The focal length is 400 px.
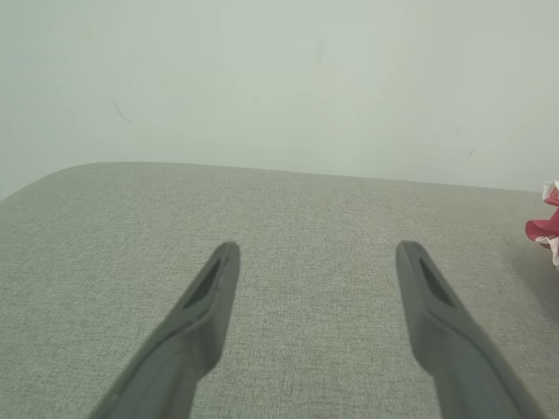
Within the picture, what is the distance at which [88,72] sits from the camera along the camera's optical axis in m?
0.659

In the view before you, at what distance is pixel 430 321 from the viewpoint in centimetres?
7.7

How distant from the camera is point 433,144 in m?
0.659

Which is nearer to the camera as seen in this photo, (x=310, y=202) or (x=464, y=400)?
(x=464, y=400)

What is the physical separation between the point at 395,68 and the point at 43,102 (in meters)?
0.573

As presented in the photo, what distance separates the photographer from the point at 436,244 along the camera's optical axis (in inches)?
13.26

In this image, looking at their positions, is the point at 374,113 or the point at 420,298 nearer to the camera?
the point at 420,298

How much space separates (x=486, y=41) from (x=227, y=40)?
0.393m

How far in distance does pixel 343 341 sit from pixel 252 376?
0.060 metres

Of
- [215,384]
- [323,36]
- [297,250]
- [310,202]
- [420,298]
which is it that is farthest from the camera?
[323,36]

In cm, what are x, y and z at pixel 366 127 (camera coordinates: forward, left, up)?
(65.9, -14.6, 13.6)

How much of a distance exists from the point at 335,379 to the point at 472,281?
0.474 feet

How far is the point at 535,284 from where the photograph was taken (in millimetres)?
288

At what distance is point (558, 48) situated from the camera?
1.903 feet

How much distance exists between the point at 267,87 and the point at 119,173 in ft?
0.914

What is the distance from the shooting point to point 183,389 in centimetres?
7.2

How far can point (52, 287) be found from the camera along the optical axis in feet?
0.952

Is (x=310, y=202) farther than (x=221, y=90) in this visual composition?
No

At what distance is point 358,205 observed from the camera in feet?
1.331

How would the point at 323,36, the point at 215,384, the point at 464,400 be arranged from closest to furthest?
the point at 464,400 < the point at 215,384 < the point at 323,36

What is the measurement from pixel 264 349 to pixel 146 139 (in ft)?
1.800

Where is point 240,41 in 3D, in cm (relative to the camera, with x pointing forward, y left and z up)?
(62.2, 5.8, 25.3)

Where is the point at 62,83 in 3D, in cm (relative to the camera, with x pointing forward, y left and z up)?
(67.0, 34.6, 20.1)
